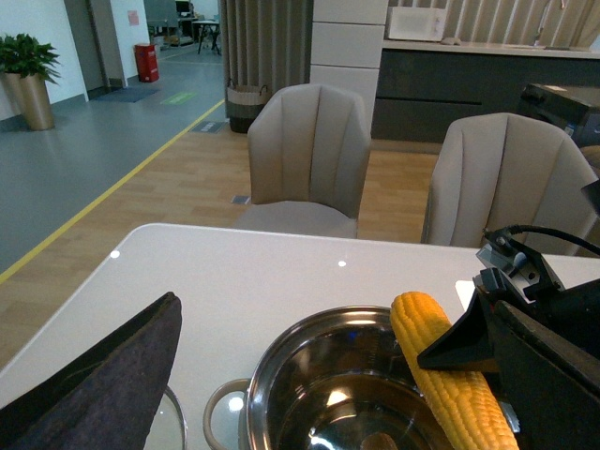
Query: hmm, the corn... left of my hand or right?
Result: Right, I think.
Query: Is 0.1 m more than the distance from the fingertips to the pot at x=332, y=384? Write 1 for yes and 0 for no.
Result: 0
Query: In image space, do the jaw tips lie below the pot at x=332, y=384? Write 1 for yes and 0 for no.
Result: 0.
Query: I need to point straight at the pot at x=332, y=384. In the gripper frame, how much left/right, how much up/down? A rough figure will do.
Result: It's 0.03 m right and 0.28 m down in the gripper's frame.
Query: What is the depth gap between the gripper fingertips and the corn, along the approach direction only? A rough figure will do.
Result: 0.08 m or so.
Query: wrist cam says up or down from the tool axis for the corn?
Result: Camera frame says down.
